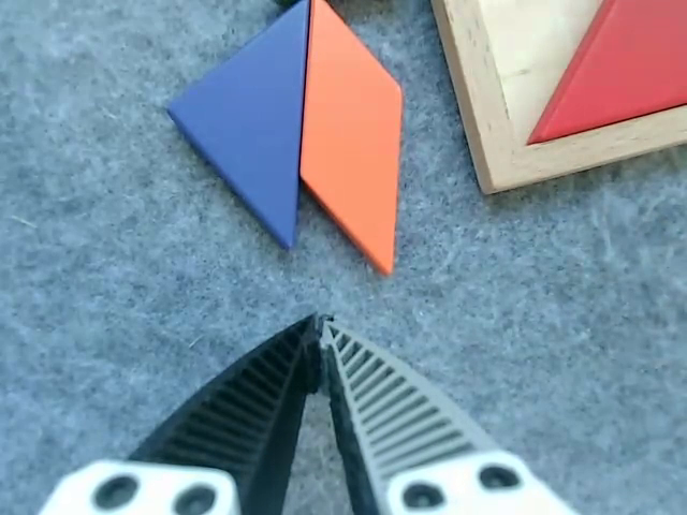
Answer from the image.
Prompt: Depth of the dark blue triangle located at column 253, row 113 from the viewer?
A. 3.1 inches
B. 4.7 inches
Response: B. 4.7 inches

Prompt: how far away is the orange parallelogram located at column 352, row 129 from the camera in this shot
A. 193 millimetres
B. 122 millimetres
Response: B. 122 millimetres

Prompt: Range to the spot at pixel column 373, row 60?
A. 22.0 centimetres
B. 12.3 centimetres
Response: B. 12.3 centimetres

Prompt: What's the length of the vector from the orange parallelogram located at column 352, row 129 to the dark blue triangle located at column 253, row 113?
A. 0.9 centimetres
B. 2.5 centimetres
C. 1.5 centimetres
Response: B. 2.5 centimetres

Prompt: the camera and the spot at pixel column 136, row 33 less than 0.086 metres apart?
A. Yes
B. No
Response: B. No

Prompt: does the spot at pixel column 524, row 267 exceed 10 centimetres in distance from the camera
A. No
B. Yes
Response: B. Yes

